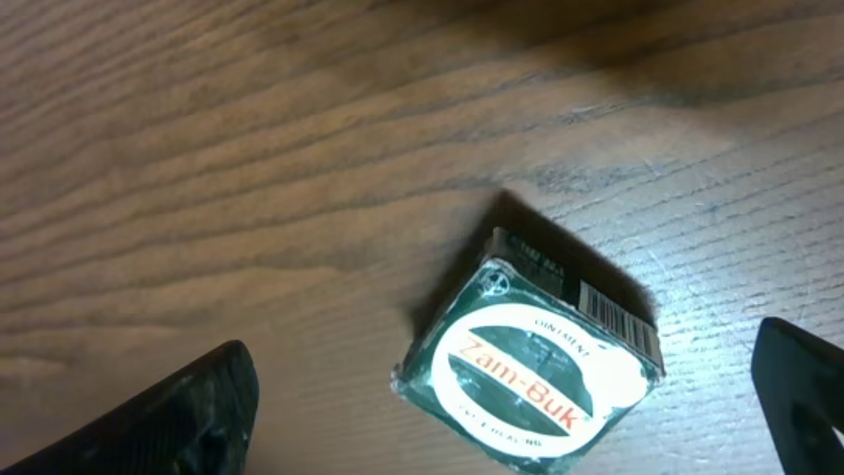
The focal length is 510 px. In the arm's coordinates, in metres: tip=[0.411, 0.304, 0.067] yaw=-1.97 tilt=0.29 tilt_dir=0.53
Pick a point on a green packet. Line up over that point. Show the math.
Green packet: at (532, 365)
Spot straight below the gripper: (536, 268)
Offset right in the picture ≈ 0.001 m
Offset up in the picture ≈ -0.028 m
Picture right, in the arm's axes = (cos(yaw), sin(yaw)) = (cos(-1.97), sin(-1.97)) = (-0.389, -0.921)
Picture up, in the arm's axes = (-sin(yaw), cos(yaw)) = (0.921, -0.389)
Move = offset right × picture right + offset up × picture up = 0.001 × (-0.389, -0.921) + (-0.028) × (0.921, -0.389) = (-0.026, 0.010) m
Target = tip + move = (0.411, 0.304) + (-0.026, 0.010) = (0.385, 0.314) m
Distance to move = √((-0.026)² + 0.010²) = 0.028 m
Lined up before moving (within 0.02 m)? 0.028 ≥ 0.02, so no
